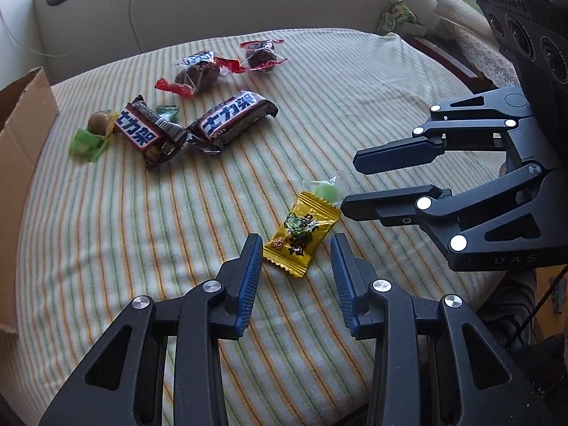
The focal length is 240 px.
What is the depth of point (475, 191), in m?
0.085
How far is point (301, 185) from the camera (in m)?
0.162
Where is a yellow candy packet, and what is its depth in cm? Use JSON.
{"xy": [311, 219], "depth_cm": 13.5}
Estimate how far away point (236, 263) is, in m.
0.094
